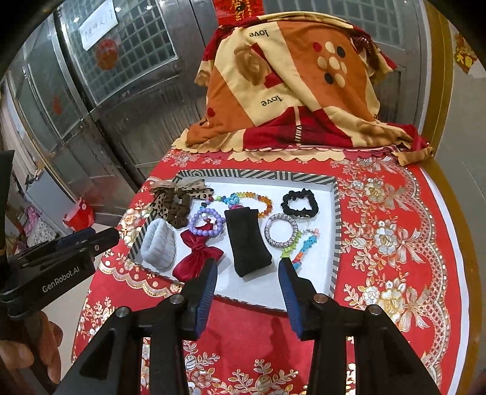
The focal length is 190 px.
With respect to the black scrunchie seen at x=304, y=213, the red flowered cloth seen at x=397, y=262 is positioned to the right in the frame.
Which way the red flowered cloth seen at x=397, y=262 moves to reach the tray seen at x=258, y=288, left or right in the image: left.
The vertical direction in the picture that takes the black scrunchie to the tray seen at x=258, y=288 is down.
